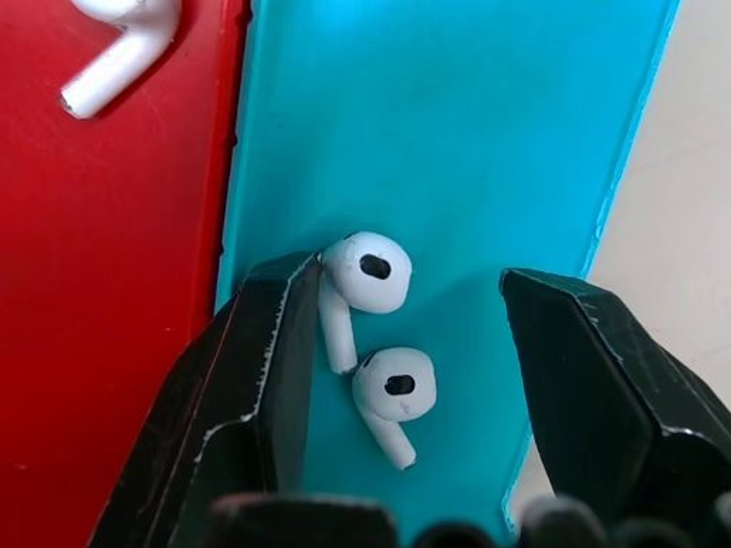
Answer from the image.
What depth does the camera see the blue tray at <490, 80> at in centimetres? Round it. Leave out the unit. 10
How far does the red tray at <51, 261> sit from the surface at <473, 259> in centimetres? Round it. Leave out the unit. 8
The red tray at <51, 261> — depth in centimetres? Round it. Leave out the unit. 10
